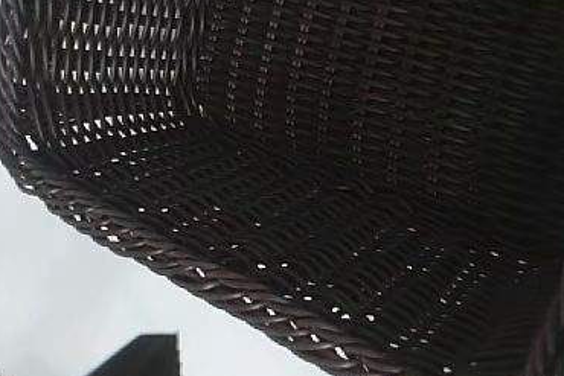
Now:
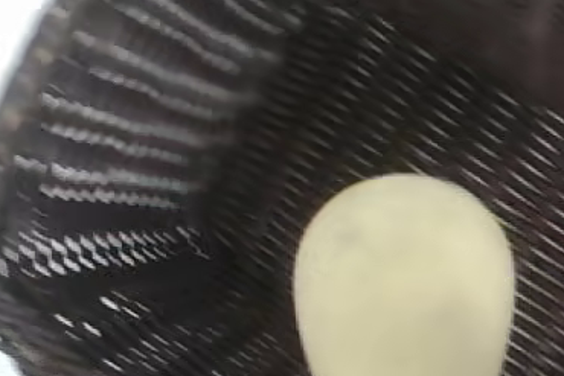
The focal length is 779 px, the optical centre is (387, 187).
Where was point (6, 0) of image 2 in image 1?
out of view
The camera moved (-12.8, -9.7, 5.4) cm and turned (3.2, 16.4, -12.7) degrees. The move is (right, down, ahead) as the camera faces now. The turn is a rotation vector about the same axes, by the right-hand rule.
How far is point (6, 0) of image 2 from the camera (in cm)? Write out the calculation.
Match in image 1: out of view, so can't triangulate
Depth by eye ≈ 34.1 cm
